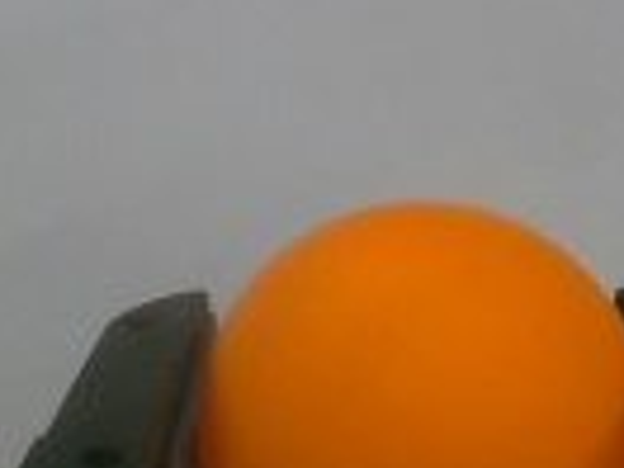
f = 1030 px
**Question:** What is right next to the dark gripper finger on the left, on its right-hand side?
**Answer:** An orange ball is right next to the finger.

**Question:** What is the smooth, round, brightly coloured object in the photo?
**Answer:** It looks like a ball.

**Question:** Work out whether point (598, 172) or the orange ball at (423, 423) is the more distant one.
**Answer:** point (598, 172)

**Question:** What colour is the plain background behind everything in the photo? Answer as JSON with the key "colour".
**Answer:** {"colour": "grey"}

